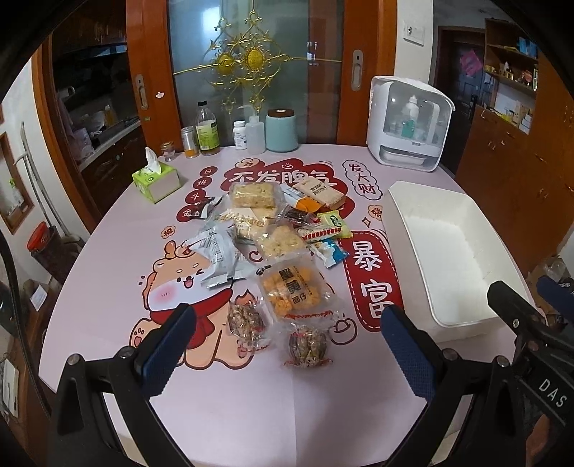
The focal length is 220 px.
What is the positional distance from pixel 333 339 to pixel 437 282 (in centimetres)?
22.8

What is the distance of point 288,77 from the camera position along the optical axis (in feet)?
2.004

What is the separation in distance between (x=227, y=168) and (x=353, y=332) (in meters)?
0.558

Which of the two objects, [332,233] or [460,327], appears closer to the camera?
[460,327]

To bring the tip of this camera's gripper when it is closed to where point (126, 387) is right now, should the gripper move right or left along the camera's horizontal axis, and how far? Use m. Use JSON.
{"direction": "left", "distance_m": 0.051}

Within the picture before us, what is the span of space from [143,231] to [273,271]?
0.344m

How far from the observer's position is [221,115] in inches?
27.48

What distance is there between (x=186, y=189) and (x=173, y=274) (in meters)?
0.290

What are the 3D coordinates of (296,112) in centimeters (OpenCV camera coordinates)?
(3.9, -48.6, 71.5)

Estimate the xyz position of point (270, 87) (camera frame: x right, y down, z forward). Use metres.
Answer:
(-0.052, -0.548, 0.632)

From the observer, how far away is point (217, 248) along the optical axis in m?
0.322

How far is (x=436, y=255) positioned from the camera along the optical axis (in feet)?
1.237

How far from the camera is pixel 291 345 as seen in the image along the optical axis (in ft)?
0.844

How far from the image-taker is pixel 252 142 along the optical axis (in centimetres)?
66.5

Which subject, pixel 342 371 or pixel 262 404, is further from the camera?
pixel 342 371

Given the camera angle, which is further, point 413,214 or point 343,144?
point 343,144

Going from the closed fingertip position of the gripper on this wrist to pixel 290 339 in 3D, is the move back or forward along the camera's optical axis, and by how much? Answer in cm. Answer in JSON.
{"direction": "forward", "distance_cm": 13.0}

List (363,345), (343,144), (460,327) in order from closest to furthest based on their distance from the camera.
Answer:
(460,327) < (363,345) < (343,144)

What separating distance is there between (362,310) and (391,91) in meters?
0.602

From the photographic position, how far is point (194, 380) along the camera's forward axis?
9.32 inches

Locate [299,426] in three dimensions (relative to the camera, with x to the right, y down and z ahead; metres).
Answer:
(0.017, 0.221, 0.199)

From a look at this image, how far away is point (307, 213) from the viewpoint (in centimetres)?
43.6

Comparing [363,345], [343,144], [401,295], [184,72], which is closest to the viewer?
[363,345]

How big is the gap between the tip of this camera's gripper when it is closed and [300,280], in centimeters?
16.9

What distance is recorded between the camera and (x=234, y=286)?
0.344 m

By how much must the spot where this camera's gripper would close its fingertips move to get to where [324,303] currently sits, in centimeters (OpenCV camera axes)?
(5.2, 4.5, 15.6)

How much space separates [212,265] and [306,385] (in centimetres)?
21.6
